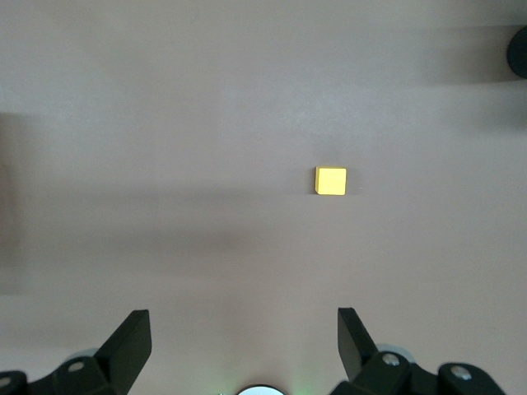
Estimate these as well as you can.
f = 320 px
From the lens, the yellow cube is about 59.4 cm away.
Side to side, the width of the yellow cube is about 5.5 cm.
